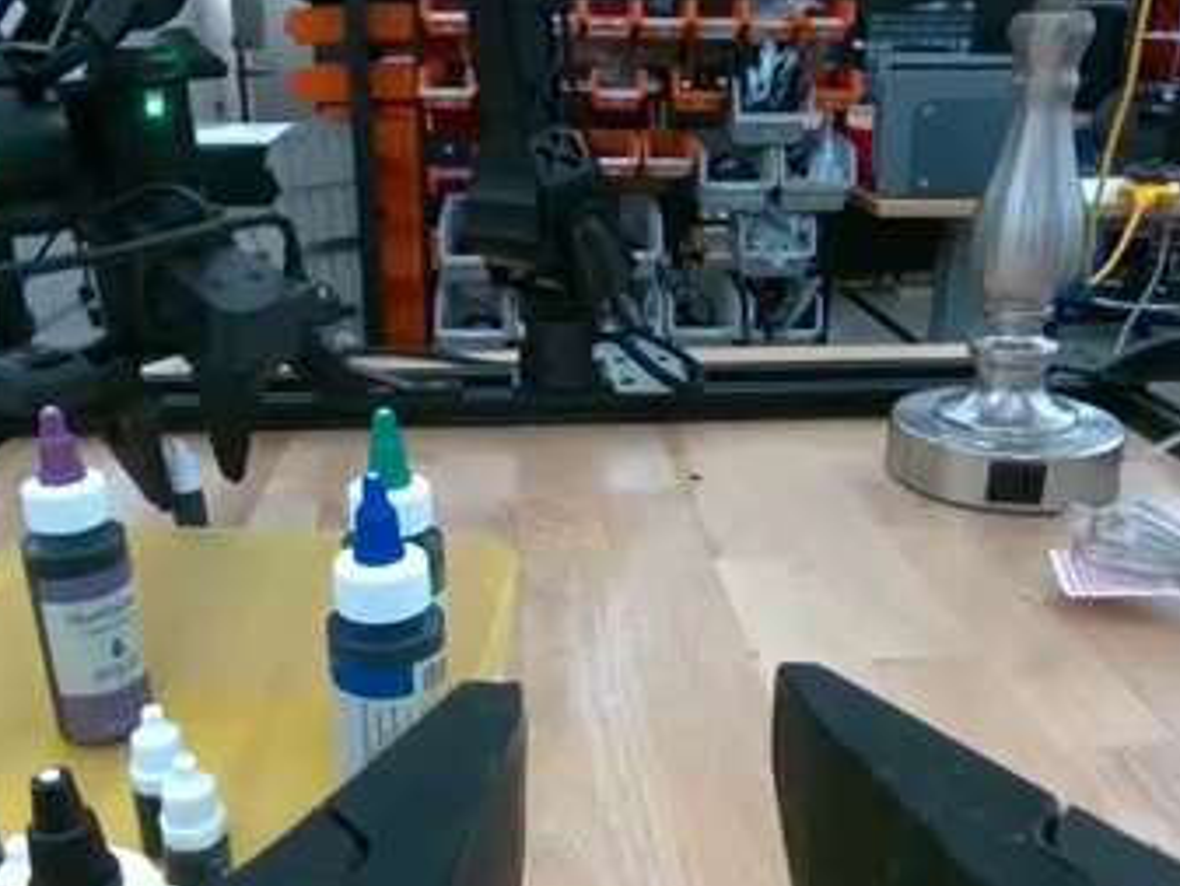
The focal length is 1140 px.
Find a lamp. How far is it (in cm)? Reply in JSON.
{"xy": [1006, 450], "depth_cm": 58.9}
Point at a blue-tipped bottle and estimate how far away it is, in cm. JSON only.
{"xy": [383, 628], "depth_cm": 31.2}
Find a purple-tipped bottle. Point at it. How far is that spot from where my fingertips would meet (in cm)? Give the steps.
Where the fingertips would meet: pixel (652, 705), depth ≈ 10.9 cm
Purple-tipped bottle: pixel (71, 544), depth ≈ 37.3 cm
Forward = object depth − fingertip depth = 37.3 − 10.9 = 26.4 cm
Right of the fingertips ≈ -16.6 cm
Down from the fingertips ≈ -0.8 cm
Total distance = √(forward² + right² + down²) = √(26.4² + (-16.6)² + (-0.8)²) = 31.2 cm
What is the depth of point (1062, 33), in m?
0.544
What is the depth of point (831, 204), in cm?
216.9
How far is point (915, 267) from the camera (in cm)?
246.9
